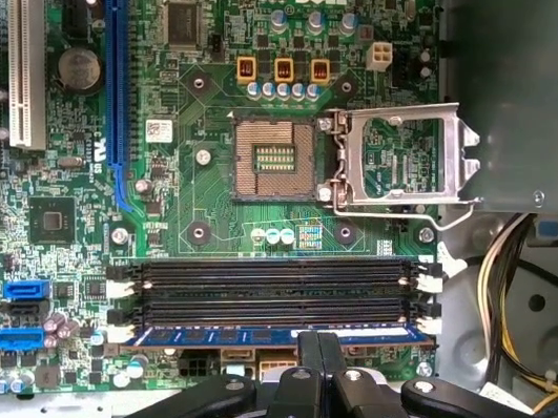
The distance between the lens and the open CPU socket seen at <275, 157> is 211 mm.
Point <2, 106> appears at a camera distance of 200 mm.
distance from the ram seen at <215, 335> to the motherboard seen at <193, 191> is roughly 71 mm
